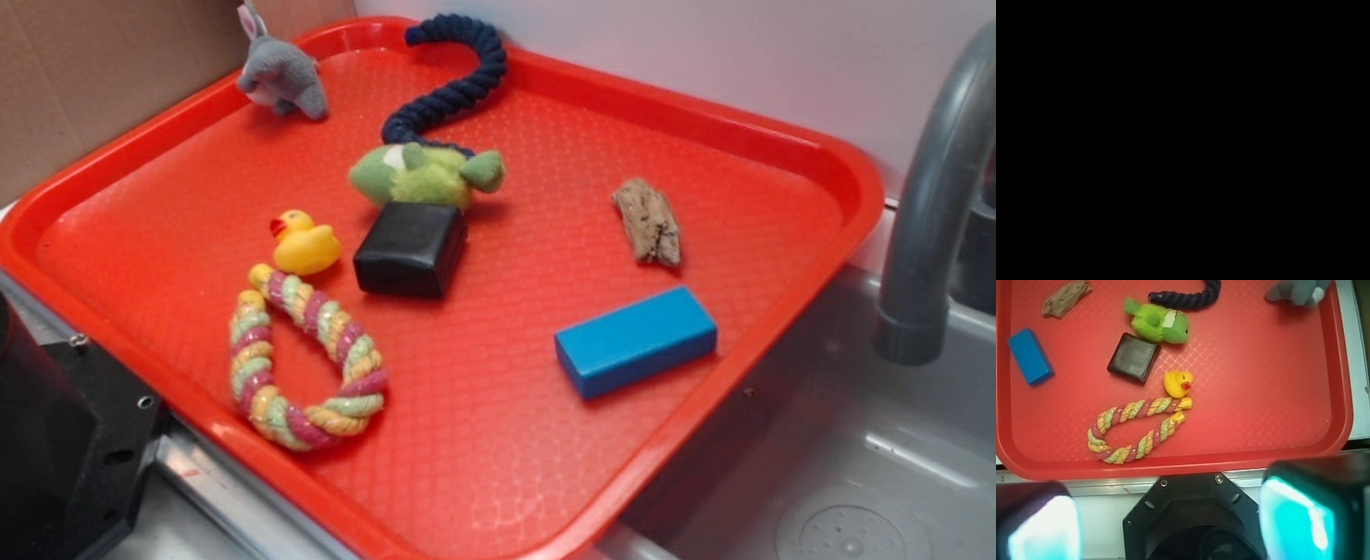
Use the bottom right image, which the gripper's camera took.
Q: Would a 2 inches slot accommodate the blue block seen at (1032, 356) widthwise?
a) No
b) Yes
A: b) Yes
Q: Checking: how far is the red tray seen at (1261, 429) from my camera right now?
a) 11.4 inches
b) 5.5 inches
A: a) 11.4 inches
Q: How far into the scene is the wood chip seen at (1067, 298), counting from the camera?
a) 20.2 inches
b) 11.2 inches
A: b) 11.2 inches
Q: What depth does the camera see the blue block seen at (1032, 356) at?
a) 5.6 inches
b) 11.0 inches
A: b) 11.0 inches
